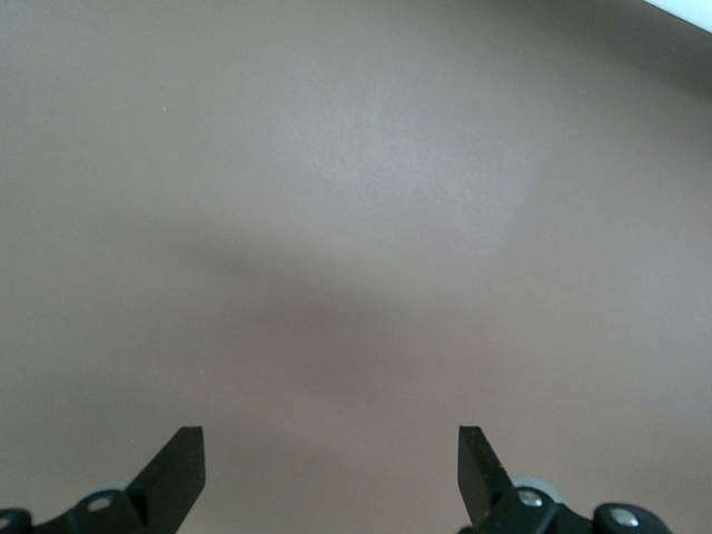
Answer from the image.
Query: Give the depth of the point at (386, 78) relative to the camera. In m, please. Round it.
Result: approximately 0.44 metres
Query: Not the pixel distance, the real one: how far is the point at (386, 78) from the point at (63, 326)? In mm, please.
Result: approximately 439 millimetres
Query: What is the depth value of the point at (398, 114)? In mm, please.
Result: approximately 446 millimetres
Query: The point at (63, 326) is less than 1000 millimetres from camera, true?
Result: yes
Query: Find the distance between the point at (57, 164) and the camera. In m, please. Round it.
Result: approximately 0.44 metres
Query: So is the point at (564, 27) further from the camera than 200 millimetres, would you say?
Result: yes
